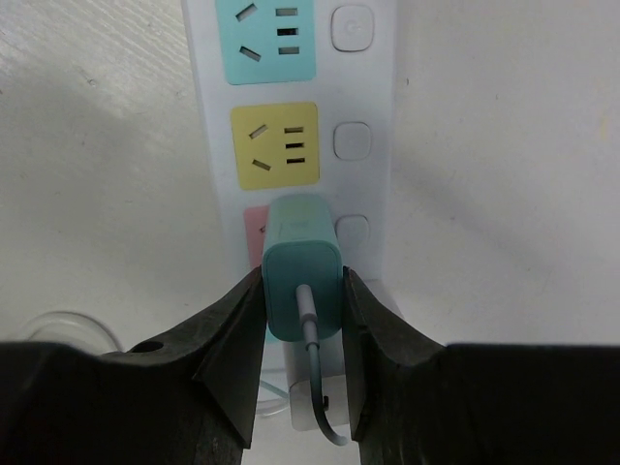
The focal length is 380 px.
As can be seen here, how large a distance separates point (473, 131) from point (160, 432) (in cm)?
18.9

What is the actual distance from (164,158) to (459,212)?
157 mm

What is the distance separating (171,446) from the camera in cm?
6.4

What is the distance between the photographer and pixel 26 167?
167 millimetres

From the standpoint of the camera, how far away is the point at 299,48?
0.135 metres

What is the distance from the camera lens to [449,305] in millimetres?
243

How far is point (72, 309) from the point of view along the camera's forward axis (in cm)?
20.1

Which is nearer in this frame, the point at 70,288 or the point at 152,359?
the point at 152,359

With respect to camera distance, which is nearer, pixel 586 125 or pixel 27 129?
pixel 27 129

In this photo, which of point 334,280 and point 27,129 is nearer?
point 334,280

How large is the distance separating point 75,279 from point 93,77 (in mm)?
102

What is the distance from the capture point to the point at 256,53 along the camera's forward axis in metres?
0.135

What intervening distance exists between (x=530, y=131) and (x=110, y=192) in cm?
21.3

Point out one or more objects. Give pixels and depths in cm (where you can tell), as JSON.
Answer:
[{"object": "white power strip", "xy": [383, 87], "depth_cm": 14.7}, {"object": "yellow socket", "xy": [276, 145], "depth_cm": 14.9}, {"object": "teal plug", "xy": [302, 262], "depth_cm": 12.8}, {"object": "pale green cable", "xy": [315, 387]}]

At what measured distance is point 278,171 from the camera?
15.3cm

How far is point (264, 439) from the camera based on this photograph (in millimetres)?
271

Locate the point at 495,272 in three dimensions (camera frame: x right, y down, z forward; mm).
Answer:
(111, 26, 238)

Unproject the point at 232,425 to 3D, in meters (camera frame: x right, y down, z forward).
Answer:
(-0.021, 0.048, 0.093)
